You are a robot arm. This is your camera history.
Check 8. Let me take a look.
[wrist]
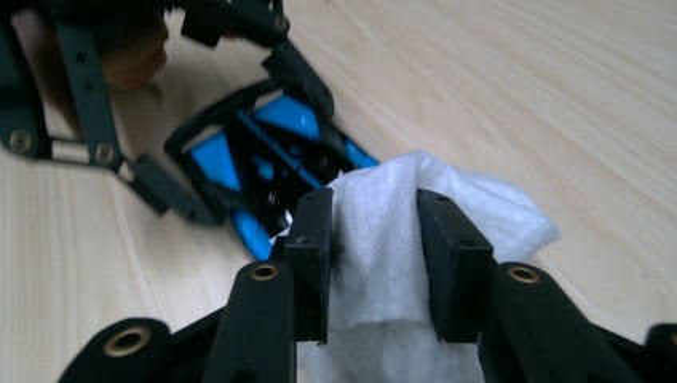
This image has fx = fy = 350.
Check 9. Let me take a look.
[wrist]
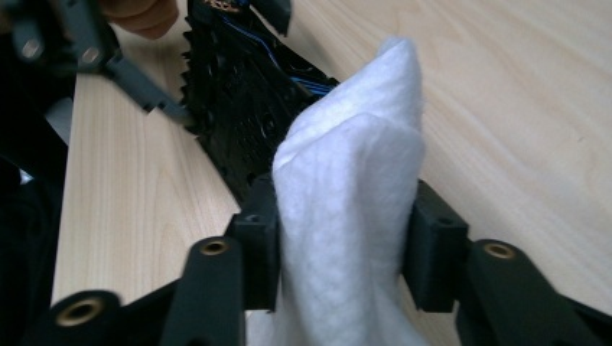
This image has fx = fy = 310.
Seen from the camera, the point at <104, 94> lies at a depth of 10 in.
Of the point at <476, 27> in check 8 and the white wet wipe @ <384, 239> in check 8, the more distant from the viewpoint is the point at <476, 27> in check 8.
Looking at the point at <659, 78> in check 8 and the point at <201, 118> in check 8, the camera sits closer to the point at <201, 118> in check 8.
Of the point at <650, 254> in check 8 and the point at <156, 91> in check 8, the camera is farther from the point at <156, 91> in check 8.
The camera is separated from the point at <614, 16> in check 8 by 9 in.
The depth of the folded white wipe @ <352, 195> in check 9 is 3 in.
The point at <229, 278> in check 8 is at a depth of 6 in.
